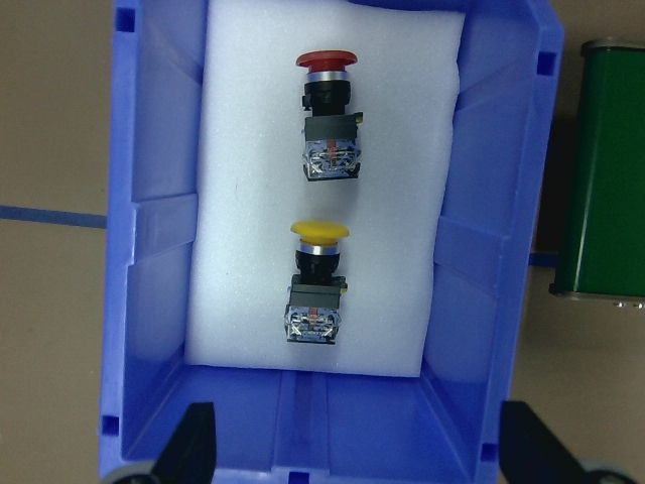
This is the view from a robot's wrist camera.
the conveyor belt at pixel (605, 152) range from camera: 29 centimeters
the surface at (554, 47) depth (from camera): 21 centimeters
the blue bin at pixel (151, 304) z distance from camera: 26 centimeters
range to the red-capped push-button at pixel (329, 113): 29 centimeters
